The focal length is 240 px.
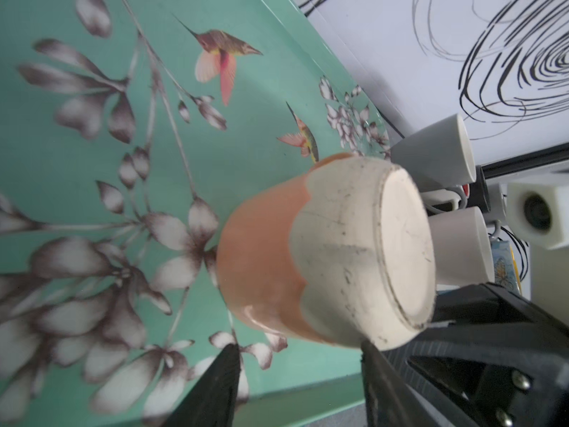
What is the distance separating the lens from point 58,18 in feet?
0.371

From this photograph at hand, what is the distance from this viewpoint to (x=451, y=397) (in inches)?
4.71

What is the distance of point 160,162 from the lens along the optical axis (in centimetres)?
13.0

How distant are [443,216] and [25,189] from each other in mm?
326

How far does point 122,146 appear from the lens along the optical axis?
0.120 m

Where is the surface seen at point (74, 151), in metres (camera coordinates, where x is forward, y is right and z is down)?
(0.108, -0.089, -0.025)

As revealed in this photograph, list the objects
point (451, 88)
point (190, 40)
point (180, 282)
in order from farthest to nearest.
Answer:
1. point (451, 88)
2. point (190, 40)
3. point (180, 282)

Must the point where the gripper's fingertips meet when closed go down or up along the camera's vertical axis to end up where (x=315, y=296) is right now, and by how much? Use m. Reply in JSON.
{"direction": "up", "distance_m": 0.021}

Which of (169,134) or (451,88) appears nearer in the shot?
(169,134)

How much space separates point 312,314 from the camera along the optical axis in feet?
0.315

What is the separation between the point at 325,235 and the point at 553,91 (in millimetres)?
567

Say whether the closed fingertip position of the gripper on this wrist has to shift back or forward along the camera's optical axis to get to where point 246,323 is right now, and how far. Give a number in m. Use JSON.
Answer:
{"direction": "forward", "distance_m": 0.048}

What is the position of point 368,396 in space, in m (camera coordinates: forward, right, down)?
(0.079, 0.029, 0.059)

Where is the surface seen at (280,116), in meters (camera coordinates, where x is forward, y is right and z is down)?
(0.201, -0.003, -0.076)

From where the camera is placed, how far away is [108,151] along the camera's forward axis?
0.381 ft

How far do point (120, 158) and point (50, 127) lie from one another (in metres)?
0.024

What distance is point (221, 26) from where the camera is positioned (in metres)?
0.176

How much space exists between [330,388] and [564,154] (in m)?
0.740

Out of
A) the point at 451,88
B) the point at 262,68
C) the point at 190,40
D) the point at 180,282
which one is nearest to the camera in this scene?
the point at 180,282

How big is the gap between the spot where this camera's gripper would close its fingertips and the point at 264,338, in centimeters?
6.7

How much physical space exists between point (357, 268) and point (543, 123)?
2.135 ft

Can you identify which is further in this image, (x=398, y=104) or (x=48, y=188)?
(x=398, y=104)

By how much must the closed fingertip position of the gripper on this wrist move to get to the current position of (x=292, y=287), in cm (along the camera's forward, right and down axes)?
(0.5, -0.3, -2.3)

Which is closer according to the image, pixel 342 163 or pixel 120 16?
pixel 342 163

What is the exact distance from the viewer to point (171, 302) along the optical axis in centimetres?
12.3

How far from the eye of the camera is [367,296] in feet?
0.278

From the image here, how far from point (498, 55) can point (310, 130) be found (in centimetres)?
33.2
